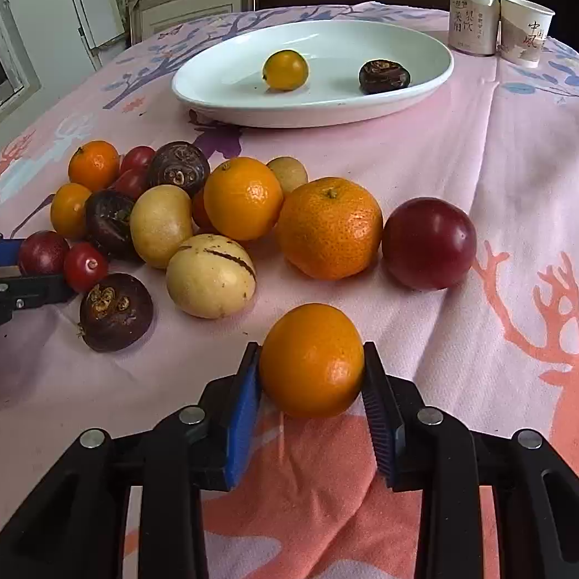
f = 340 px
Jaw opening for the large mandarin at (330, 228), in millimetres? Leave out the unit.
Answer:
44
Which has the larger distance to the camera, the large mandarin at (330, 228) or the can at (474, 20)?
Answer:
can
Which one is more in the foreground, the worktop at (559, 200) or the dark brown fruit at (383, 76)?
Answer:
worktop
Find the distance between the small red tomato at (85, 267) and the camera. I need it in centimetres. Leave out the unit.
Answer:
15.5
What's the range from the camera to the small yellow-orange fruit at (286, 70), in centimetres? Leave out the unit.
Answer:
24.6
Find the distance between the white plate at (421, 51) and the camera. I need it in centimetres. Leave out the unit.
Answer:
27.9
